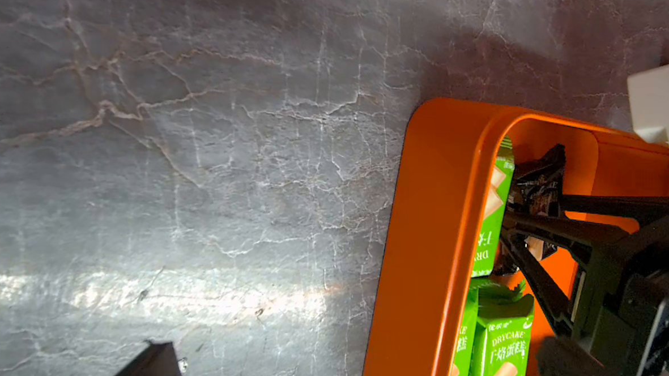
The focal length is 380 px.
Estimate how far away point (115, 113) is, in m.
0.144
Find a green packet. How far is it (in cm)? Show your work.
Position in the image: (501, 204)
Opposite edges: (480, 275), (509, 138)
Size in the image = √((509 − 480)² + (275 − 138)²) = 140 px
Actual size ≈ 7.1 cm
Depth = focal length × actual size ÷ size in the image = 380 × 7.1 ÷ 140 = 19.3 cm
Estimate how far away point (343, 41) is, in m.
0.183
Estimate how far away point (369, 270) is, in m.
0.213
